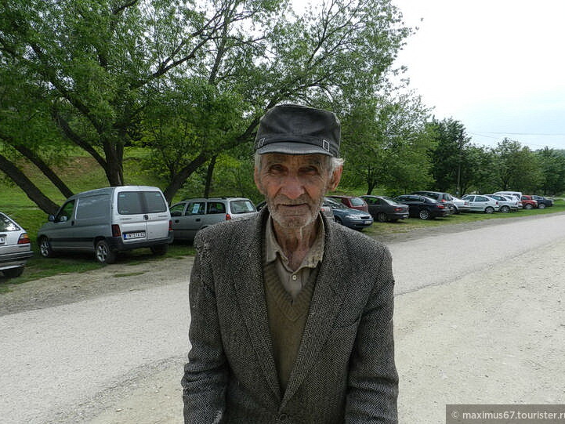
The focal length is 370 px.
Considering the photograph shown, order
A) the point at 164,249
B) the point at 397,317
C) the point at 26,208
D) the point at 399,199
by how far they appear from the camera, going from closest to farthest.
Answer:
the point at 397,317
the point at 164,249
the point at 26,208
the point at 399,199

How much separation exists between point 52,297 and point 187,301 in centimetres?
265

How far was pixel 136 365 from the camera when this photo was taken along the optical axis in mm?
3816

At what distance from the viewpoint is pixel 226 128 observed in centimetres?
1242

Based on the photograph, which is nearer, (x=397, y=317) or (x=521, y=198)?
(x=397, y=317)

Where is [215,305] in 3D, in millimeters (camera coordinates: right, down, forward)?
(-261, 365, 1453)

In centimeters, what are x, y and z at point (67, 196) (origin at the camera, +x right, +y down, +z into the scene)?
(-824, -60, 1420)

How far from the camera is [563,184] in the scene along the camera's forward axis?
6331 cm

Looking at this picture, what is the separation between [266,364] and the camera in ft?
4.55

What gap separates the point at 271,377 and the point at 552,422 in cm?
271

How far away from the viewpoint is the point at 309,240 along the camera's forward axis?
1619 mm

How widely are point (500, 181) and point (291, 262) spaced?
61347 millimetres

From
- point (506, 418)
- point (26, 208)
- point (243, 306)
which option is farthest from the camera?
point (26, 208)

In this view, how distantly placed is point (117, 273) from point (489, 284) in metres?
7.93

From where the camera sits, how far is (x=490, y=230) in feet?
59.7

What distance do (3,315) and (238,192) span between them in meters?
19.6

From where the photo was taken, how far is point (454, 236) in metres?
15.7

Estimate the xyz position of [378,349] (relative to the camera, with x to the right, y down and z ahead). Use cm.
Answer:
(37, 54, 144)

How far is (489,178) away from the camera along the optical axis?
138ft

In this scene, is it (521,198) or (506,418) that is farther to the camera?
(521,198)

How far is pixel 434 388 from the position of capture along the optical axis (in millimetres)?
3281

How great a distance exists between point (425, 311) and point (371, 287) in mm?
4453

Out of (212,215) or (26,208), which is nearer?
(212,215)
